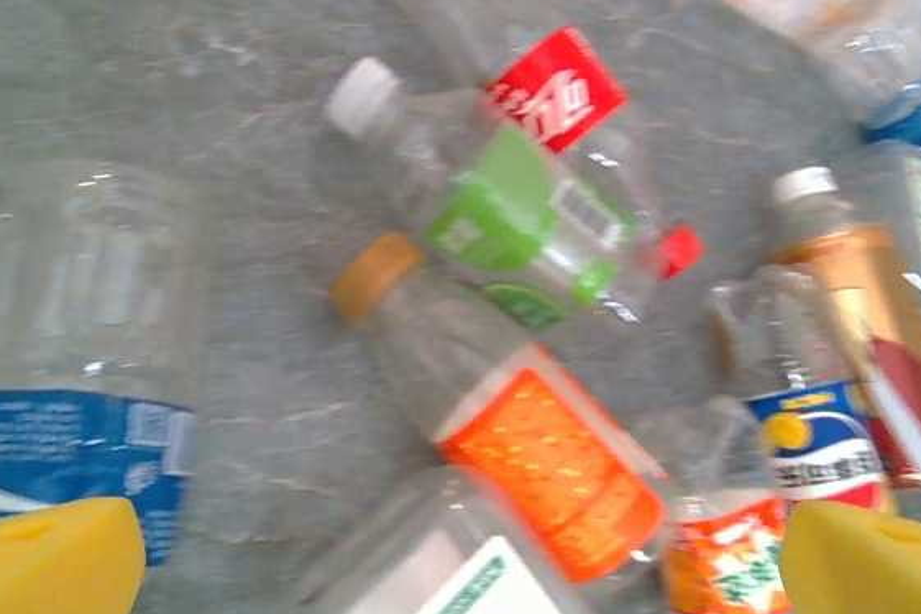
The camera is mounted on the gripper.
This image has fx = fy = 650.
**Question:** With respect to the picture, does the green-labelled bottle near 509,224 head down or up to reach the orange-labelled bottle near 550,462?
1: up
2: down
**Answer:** 2: down

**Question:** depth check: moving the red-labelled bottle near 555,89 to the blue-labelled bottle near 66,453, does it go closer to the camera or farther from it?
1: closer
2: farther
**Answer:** 1: closer

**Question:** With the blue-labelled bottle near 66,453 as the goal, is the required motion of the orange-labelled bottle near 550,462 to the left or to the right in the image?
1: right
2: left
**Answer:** 2: left

